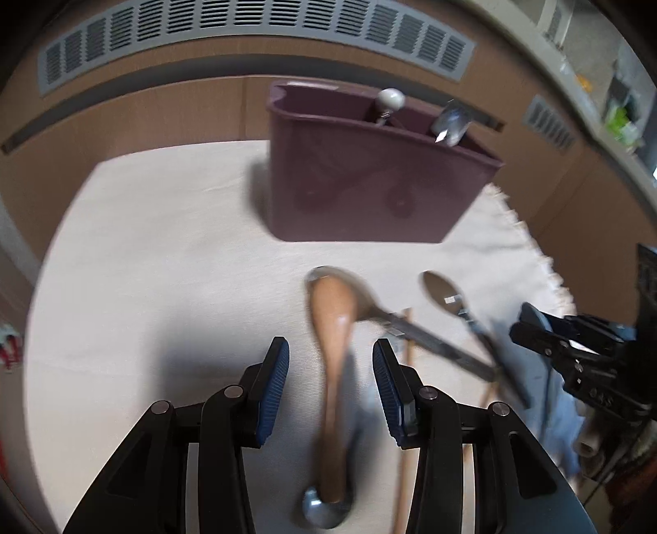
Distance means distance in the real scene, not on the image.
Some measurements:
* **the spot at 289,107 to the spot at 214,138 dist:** 15.8 cm
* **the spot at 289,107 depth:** 15.9 cm
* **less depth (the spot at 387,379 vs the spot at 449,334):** the spot at 387,379
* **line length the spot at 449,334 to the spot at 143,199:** 29.7 cm
